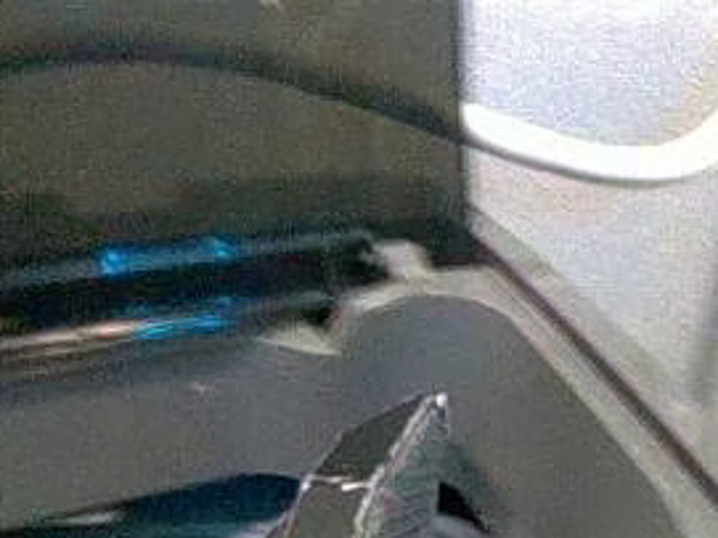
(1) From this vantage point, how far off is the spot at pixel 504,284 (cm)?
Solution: 42.1 cm
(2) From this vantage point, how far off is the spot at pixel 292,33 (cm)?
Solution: 40.8 cm
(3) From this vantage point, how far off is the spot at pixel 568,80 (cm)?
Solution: 63.3 cm
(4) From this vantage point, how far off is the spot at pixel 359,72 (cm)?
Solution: 42.0 cm
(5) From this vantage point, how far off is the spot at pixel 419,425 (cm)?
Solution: 10.5 cm
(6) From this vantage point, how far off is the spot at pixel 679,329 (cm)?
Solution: 75.7 cm
